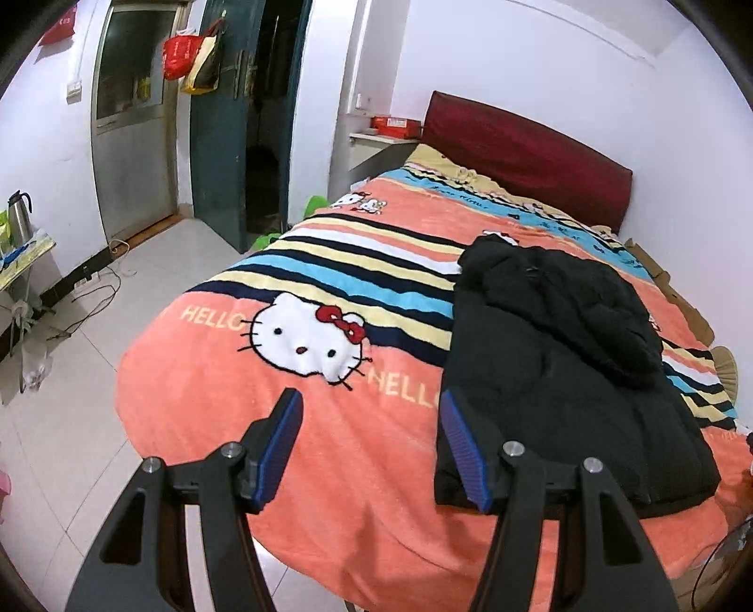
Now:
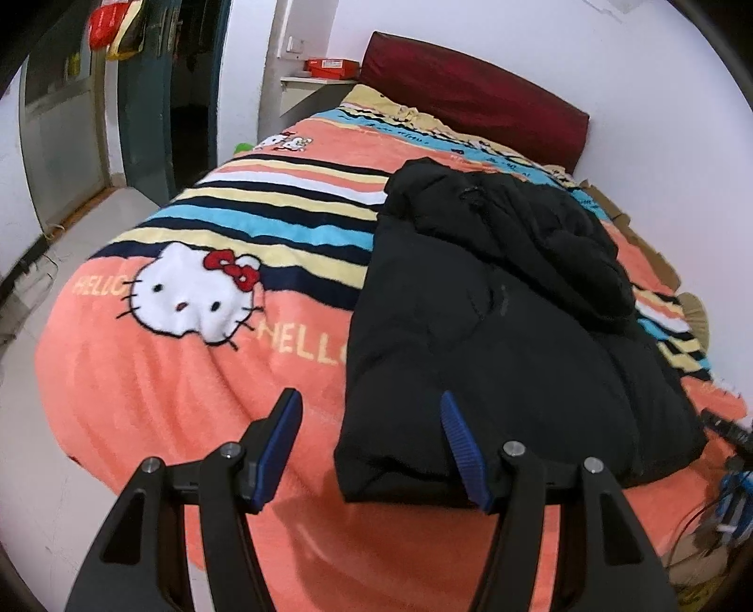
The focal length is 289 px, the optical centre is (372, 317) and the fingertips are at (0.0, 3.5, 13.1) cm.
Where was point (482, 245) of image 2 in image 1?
[538, 316]
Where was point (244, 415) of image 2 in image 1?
[361, 443]
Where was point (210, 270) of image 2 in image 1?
[323, 322]
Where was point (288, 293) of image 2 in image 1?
[391, 349]
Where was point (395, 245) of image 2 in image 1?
[471, 316]
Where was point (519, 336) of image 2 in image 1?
[562, 391]
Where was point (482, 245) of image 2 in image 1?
[537, 316]
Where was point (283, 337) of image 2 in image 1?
[388, 383]
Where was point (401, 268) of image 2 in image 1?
[477, 336]
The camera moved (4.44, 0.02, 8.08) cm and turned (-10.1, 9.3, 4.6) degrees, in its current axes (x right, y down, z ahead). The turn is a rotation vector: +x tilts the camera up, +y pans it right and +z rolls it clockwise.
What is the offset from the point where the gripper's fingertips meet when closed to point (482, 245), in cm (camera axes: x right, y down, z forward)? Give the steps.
Same point in image 1: (538, 316)
Lens distortion: too large to triangulate
Estimated depth ≈ 32.4 cm
Right of the camera ≈ 13.3 cm
Down from the camera ≈ -8.7 cm
Offset = (right, down, depth) − fingertips = (13.3, -8.7, 32.4) − (0.0, 3.5, 13.1) = (13.3, -12.2, 19.3) cm
If I closed now, would that point be between the fingertips? no
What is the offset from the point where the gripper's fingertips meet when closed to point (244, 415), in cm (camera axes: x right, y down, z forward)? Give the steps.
Same point in image 1: (361, 443)
Lens distortion: too large to triangulate
Estimated depth ≈ 17.2 cm
Right of the camera ≈ -8.6 cm
Down from the camera ≈ 6.6 cm
Offset = (right, down, depth) − fingertips = (-8.6, 6.6, 17.2) − (0.0, 3.5, 13.1) = (-8.6, 3.1, 4.1) cm
If I closed now, would that point be between the fingertips? no
